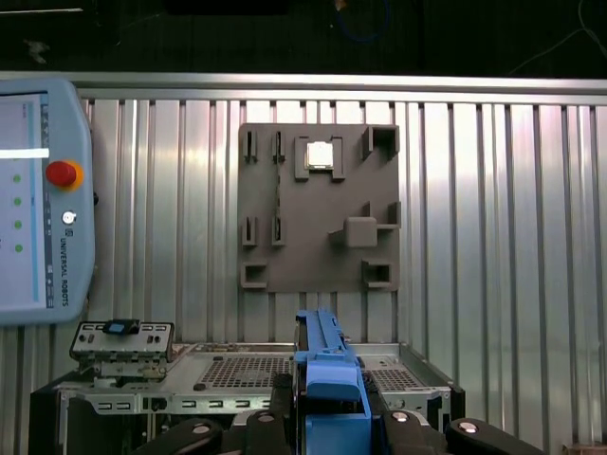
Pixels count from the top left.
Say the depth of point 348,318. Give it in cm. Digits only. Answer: 48.2
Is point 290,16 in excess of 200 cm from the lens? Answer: No
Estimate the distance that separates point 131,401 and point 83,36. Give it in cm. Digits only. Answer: 147.0
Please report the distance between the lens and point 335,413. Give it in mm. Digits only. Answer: 119
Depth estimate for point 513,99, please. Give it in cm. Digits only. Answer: 50.5
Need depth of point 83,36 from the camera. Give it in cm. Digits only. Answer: 132.6
